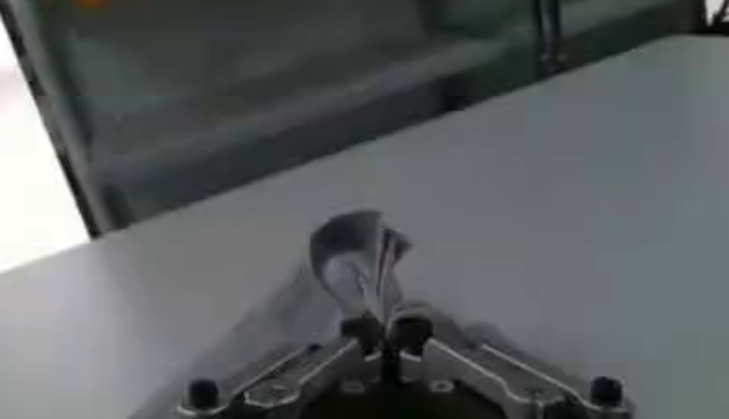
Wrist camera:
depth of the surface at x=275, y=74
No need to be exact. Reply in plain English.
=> The surface at x=275, y=74 has a depth from the camera of 1.49 m.
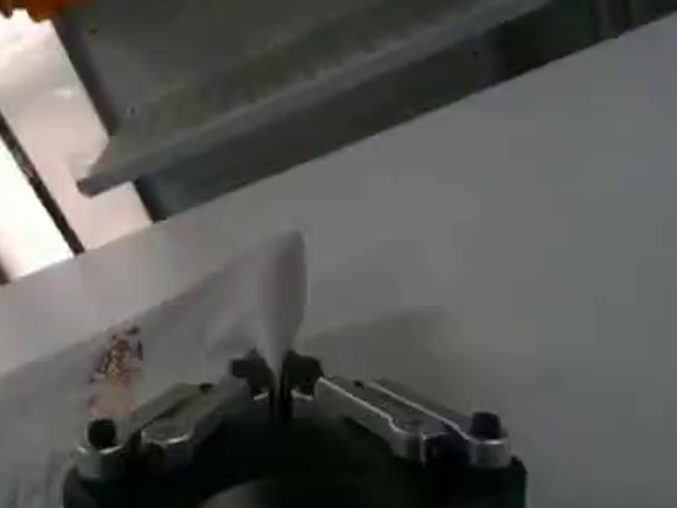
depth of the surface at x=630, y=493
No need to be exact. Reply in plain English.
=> The surface at x=630, y=493 has a depth from the camera of 0.19 m.
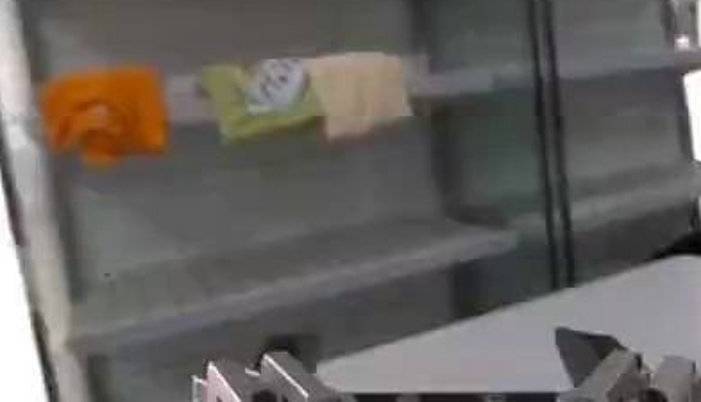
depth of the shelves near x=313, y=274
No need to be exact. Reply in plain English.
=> The shelves near x=313, y=274 has a depth from the camera of 1.19 m.
